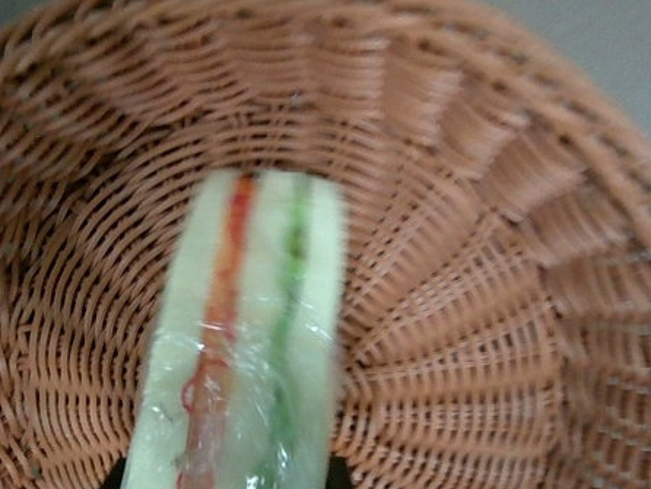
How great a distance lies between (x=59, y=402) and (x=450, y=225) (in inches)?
6.69

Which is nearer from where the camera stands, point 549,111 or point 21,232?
point 549,111

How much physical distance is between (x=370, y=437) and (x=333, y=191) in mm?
94

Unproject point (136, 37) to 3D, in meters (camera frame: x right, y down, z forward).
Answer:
(-0.055, -0.060, 0.162)

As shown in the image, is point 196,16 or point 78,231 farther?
point 78,231

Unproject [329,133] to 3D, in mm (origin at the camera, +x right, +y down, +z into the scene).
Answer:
(1, -39, 199)

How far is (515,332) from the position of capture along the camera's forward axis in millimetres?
204

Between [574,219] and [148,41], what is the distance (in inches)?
5.44

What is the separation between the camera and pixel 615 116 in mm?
153

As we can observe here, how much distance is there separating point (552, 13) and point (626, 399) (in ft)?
0.433

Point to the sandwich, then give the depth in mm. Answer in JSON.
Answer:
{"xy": [250, 321], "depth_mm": 153}

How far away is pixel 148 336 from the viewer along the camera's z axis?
8.46 inches

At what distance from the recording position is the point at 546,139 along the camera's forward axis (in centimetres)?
16.1

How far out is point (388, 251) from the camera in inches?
7.94

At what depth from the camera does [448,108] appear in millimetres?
173

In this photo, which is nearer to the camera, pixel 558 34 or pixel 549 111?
pixel 549 111

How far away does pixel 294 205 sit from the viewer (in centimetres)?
17.6

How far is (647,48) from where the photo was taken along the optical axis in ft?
0.651
